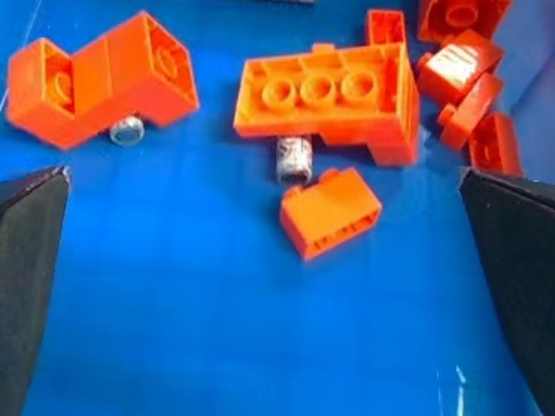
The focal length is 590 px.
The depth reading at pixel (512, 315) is 9.0 centimetres.
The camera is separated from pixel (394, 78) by 20.1 centimetres.
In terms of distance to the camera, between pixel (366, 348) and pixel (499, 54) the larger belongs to pixel (499, 54).
